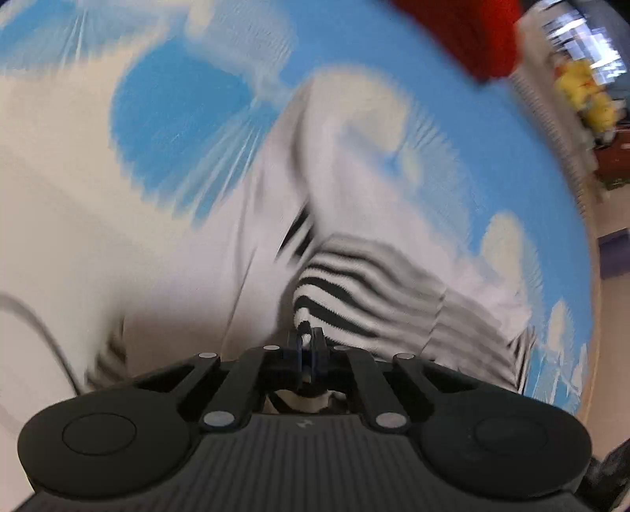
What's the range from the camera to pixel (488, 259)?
351 mm
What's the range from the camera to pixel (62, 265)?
145 mm
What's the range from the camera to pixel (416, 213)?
298 mm
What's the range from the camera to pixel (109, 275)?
160 mm
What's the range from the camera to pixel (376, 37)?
345 mm
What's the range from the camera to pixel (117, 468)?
36 mm
